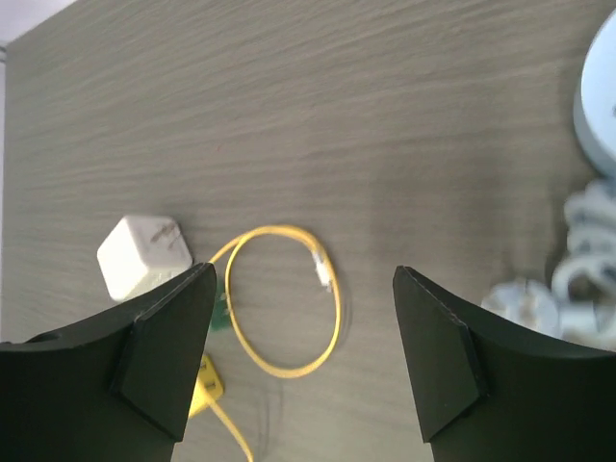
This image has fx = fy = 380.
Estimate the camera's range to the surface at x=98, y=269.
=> Estimated at 17.8 in.
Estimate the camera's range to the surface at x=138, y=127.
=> Estimated at 16.2 in.
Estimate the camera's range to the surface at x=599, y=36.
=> Estimated at 7.2 in.
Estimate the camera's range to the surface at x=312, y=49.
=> Estimated at 11.4 in.
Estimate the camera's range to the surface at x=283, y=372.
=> Estimated at 11.7 in.
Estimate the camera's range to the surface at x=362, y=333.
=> Estimated at 10.3 in.
